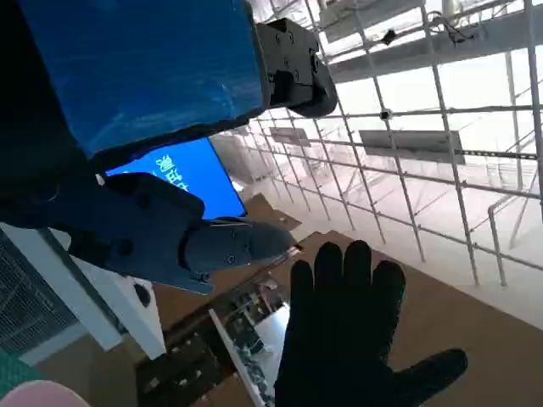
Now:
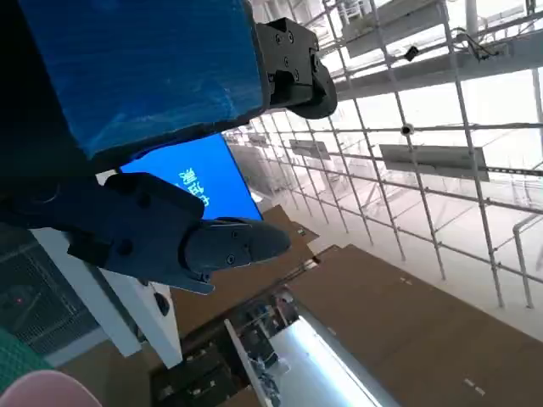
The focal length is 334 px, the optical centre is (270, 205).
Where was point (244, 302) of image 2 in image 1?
[228, 291]
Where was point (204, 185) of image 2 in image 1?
[182, 172]
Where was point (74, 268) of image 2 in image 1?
[47, 262]
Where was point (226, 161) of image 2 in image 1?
[204, 147]
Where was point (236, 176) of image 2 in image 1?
[215, 163]
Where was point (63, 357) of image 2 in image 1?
[40, 354]
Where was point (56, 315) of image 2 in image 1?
[31, 312]
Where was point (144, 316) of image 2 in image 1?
[124, 308]
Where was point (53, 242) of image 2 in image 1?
[22, 236]
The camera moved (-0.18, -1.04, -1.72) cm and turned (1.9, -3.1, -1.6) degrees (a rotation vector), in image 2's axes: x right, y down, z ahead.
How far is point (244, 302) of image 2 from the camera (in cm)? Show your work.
Same point in image 1: (228, 291)
Lens distortion: small
Without the rotation = (228, 291) rotated by (-1.9, 3.1, 1.6) degrees = (243, 301)
Disparity in x = 243 − 244 = -1 px, too small to triangulate
Depth by eye ≈ 311.3 cm
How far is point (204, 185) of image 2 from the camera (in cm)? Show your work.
Same point in image 1: (182, 172)
Lens distortion: small
Without the rotation = (182, 172) rotated by (-1.9, 3.1, 1.6) degrees = (202, 181)
Disparity in y = 181 − 185 = -4 px, too small to triangulate
Depth by eye ≈ 110.6 cm
